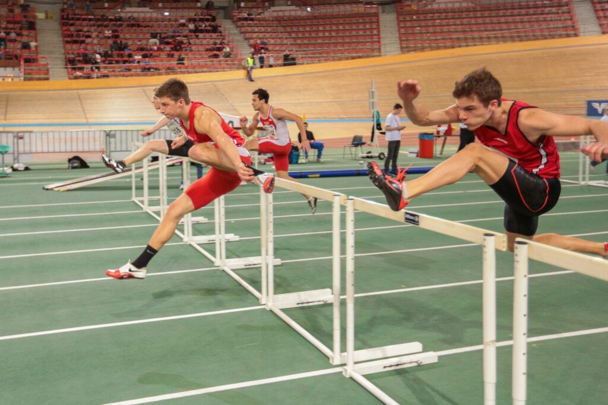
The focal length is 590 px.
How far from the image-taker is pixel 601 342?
15.6 feet

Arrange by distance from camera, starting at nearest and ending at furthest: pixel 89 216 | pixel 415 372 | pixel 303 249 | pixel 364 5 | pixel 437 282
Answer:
pixel 415 372 < pixel 437 282 < pixel 303 249 < pixel 89 216 < pixel 364 5

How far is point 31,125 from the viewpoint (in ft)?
86.0

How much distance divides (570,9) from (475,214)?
116 feet

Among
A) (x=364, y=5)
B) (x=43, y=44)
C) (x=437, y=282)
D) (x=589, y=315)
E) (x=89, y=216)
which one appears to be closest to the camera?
(x=589, y=315)

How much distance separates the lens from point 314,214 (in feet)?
37.1

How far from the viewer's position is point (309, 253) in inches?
321

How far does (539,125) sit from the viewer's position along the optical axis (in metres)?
3.90

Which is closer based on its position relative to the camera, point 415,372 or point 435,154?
point 415,372

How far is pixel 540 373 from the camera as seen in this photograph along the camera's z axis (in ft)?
13.7

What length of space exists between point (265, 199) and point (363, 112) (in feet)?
86.9

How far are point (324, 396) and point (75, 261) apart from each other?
5057mm

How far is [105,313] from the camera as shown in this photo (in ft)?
18.6

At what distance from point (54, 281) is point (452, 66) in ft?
102

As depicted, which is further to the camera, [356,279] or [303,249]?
[303,249]

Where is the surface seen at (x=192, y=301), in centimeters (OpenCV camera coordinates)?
(-116, 103, 605)

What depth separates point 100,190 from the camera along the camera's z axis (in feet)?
48.5

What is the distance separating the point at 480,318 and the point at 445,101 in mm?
27609

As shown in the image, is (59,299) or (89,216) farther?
(89,216)

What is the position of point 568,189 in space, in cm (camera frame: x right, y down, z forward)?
(639, -32, 1414)

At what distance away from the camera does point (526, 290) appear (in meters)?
2.46

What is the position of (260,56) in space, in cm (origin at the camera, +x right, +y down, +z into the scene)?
(-256, -871, 3484)

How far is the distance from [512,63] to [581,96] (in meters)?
4.56
